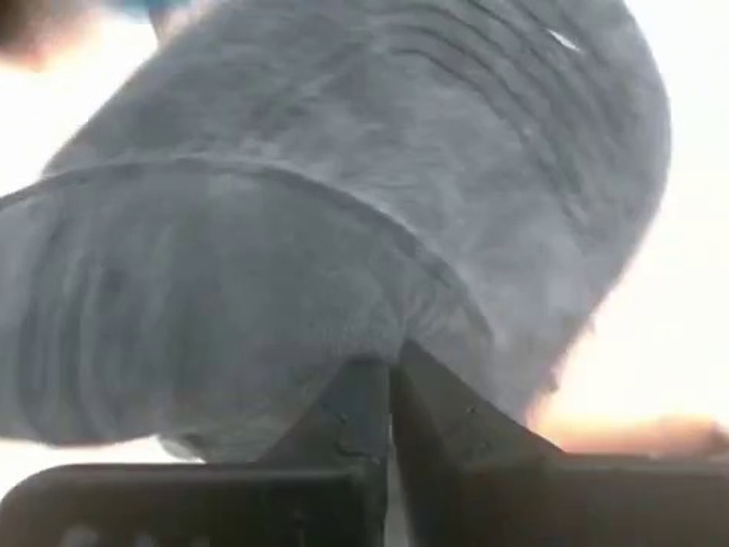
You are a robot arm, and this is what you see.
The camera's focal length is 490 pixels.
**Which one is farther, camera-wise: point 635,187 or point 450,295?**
point 635,187

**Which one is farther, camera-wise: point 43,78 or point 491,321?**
point 43,78

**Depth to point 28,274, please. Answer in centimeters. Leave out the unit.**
10.4

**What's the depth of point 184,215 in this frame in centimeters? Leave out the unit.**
10.2

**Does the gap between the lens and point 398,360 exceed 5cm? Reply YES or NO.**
YES.

